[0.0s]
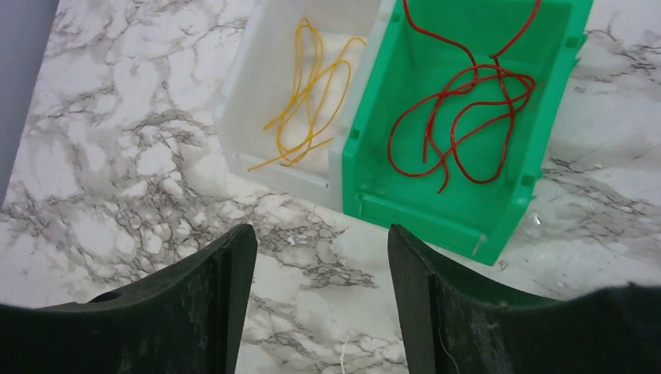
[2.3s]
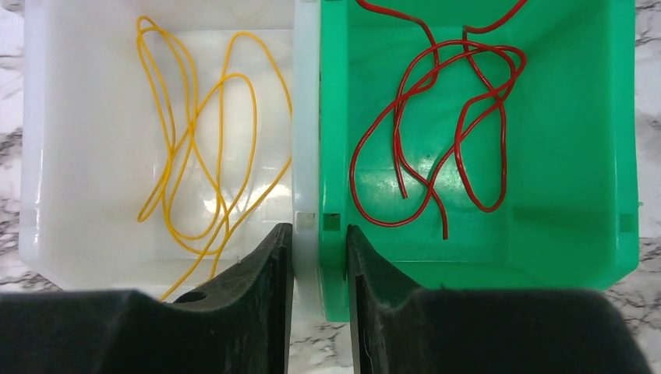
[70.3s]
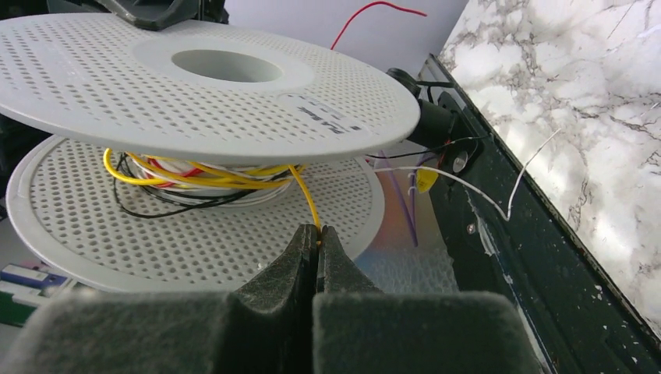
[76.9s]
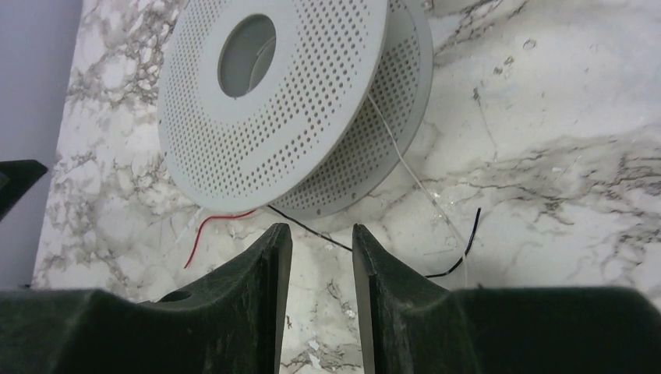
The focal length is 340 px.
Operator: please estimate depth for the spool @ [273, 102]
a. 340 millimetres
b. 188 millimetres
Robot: b.
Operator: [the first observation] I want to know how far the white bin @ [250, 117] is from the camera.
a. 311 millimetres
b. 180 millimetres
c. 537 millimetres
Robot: a.
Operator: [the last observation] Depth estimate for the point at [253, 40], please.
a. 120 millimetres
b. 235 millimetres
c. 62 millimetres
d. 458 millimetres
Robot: b.
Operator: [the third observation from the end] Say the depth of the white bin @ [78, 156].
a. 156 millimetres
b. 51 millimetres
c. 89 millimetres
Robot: a.
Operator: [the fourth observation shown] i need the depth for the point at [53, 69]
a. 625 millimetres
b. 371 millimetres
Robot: a.
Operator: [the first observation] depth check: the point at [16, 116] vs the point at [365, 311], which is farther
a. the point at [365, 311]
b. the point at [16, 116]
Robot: b.
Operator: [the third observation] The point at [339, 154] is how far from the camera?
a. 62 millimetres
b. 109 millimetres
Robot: b.
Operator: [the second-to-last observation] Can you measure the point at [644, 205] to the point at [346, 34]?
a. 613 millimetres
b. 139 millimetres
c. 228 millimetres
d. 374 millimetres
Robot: a.
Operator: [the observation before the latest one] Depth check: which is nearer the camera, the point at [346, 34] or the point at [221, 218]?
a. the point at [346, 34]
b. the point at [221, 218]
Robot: b.
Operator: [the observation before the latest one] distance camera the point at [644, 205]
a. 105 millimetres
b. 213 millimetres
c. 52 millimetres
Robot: b.
